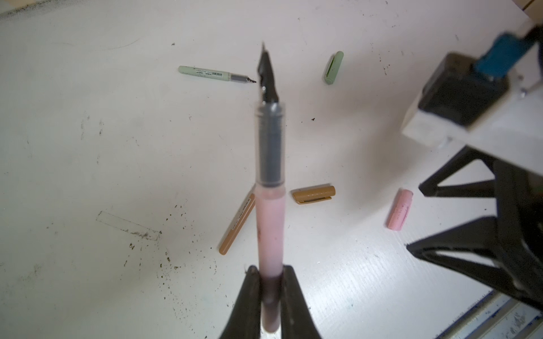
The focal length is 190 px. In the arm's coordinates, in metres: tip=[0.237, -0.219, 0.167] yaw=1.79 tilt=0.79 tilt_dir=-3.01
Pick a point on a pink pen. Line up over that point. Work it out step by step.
Pink pen: at (270, 223)
Where the gripper would land: (271, 275)
Error right in the picture ≈ -0.003 m
Error up in the picture ≈ 0.023 m
Picture right, in the arm's axes = (cos(yaw), sin(yaw)) = (cos(1.79), sin(1.79)) = (-0.217, 0.976)
Picture up, in the arm's axes = (-sin(yaw), cos(yaw)) = (-0.976, -0.217)
Move = error right * picture right + error up * picture up = -0.003 * (-0.217, 0.976) + 0.023 * (-0.976, -0.217) = (-0.022, -0.008) m
Target = tip + move = (0.237, -0.219) + (-0.022, -0.008) = (0.215, -0.227) m
Distance to move = sqrt((-0.022)^2 + (-0.008)^2) = 0.023 m
Lined up to begin with (within 0.02 m)? 0.023 >= 0.02, so no
